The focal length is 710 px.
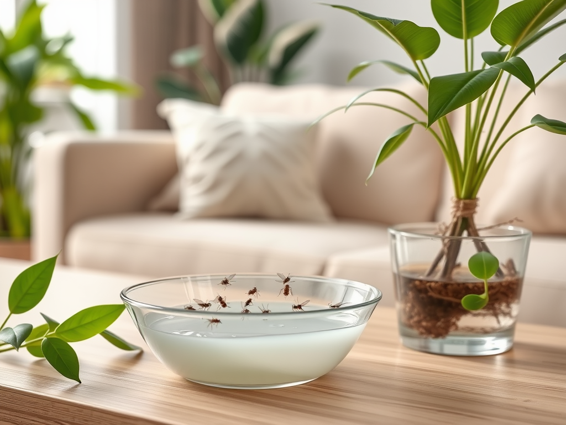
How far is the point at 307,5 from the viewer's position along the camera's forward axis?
12.1 ft

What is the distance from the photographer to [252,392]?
2.21 ft

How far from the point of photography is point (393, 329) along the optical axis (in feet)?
3.16

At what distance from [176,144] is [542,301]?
1.48 m

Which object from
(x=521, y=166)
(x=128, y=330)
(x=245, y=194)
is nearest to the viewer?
(x=128, y=330)

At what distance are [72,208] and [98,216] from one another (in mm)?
91

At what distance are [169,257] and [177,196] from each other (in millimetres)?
516

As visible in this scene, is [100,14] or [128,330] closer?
[128,330]

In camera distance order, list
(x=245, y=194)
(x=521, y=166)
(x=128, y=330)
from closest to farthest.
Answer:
1. (x=128, y=330)
2. (x=521, y=166)
3. (x=245, y=194)

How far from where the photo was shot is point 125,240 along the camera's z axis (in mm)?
1938

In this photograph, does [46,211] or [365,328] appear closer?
[365,328]

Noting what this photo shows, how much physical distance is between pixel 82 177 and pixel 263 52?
4.63 feet

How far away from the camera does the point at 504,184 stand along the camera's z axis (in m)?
1.81

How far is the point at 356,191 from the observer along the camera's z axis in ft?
7.12

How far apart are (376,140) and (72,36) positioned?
1.53 meters

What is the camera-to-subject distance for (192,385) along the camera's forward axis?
27.2 inches

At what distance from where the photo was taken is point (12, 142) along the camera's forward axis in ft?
9.60

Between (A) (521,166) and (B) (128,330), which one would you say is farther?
(A) (521,166)

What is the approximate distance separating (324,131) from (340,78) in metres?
1.44

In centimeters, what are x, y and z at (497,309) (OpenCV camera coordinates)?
(25, 11, 83)

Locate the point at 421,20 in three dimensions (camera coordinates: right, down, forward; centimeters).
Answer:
(58, -81, 297)

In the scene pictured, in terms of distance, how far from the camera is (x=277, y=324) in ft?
2.14

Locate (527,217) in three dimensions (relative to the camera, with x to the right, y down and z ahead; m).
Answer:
(0.60, 0.01, 1.72)
